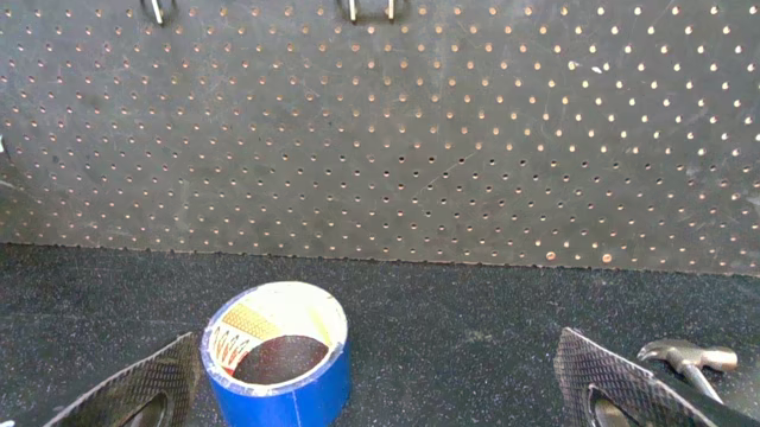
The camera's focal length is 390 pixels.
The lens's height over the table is 9.1 inches.
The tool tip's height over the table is 6.1 inches.
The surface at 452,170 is 3.7 inches above the table.
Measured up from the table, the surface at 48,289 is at 0.0 inches.
